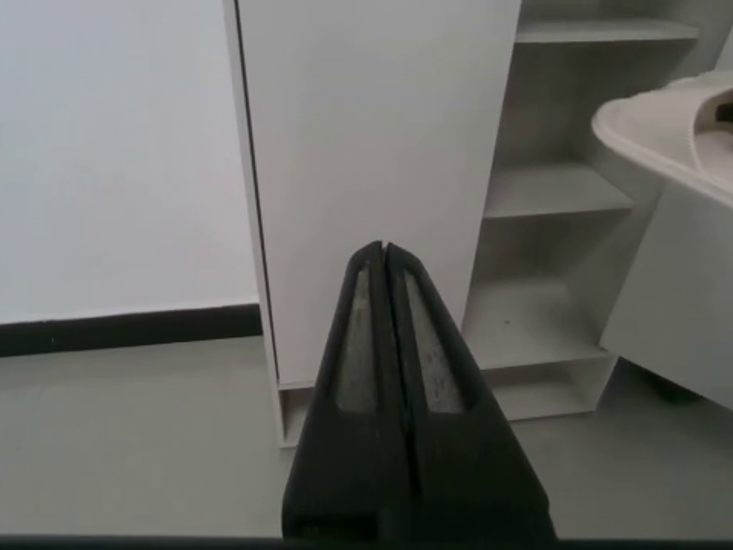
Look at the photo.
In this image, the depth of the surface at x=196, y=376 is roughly sixty-five centimetres.
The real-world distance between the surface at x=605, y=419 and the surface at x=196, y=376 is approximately fifty-three centimetres.
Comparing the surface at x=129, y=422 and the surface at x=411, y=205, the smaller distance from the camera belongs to the surface at x=411, y=205.
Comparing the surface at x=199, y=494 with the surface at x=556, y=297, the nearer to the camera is the surface at x=199, y=494.
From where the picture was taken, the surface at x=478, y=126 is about thirty-nine centimetres away.
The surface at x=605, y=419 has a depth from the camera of sixty-five centimetres.
